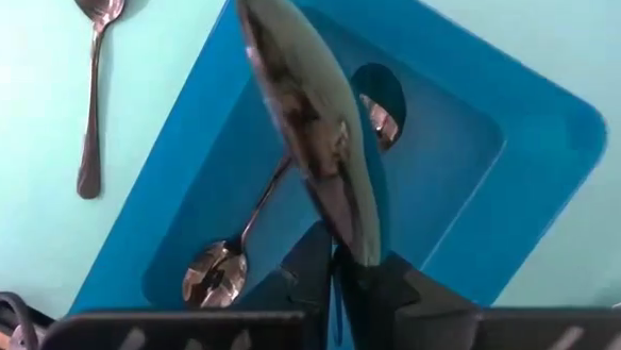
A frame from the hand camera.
Question: Is the shiny spoon at x=311, y=120 nearer the camera than the spot at pixel x=544, y=47 is? (yes/no)
Answer: Yes

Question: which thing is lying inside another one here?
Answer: a spoon in the blue tray

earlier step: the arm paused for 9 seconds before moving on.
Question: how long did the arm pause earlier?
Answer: it paused for 9 seconds.

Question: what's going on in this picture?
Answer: a black gripper is holding a shiny spoon up over a blue tray that has cutlery in it, with another spoon lying off to the left.

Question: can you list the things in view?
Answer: there are some metal spoons, a blue tray, a pale green surface and a black gripper.

